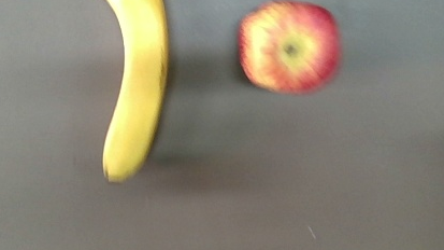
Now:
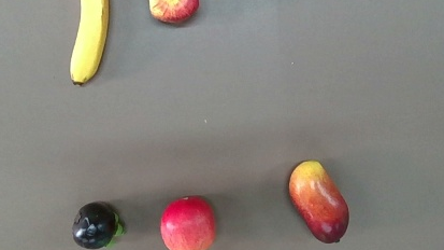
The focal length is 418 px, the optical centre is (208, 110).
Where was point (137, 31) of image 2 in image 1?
[213, 93]
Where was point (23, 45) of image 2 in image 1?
[23, 110]
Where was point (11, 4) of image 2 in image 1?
[2, 42]
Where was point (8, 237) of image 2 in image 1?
out of view
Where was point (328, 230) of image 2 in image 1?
out of view
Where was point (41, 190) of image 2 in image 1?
out of view
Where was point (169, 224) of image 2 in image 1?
out of view
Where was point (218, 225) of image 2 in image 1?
out of view
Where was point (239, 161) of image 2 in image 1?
out of view
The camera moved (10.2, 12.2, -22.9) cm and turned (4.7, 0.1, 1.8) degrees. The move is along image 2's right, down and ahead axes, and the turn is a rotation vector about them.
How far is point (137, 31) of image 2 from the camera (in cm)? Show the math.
In image 1: (213, 93)
Lens distortion: small
Corrected for the turn = (213, 93) rotated by (-4.7, -0.1, -1.8) degrees = (212, 127)
Shift in y = 127 − 31 = 96 px
Pixels from centre = 127 − 110 = 17 px
Depth = (focal length × move down − pixels from centre × move ahead) / shift = (418 × 12.2 − 17 × (-22.9)) / 96 = (5099.6 − (-389.3)) / 96 = 5488.9 / 96 = 57.2 cm
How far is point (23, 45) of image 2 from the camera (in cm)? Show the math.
In image 1: (23, 110)
Lens distortion: small
Corrected for the turn = (23, 110) rotated by (-4.7, -0.1, -1.8) degrees = (22, 150)
Shift in y = 150 − 45 = 105 px
Pixels from centre = 150 − 110 = 40 px
Depth = (focal length × move down − pixels from centre × move ahead) / shift = (418 × 12.2 − 40 × (-22.9)) / 105 = (5099.6 − (-916)) / 105 = 6015.6 / 105 = 57.3 cm
